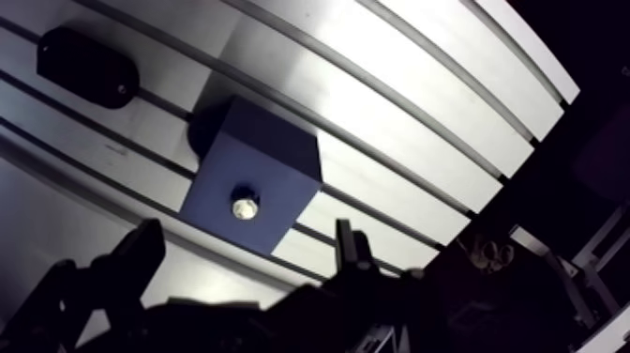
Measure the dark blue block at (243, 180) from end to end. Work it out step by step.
True span ≈ 9.9 cm
Edge pixels: (217, 234), (275, 115)
Span in the image = √((275 − 217)² + (234 − 115)²) = 132 px
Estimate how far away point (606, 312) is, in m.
1.844
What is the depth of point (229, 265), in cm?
36.1
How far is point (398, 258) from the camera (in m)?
0.372
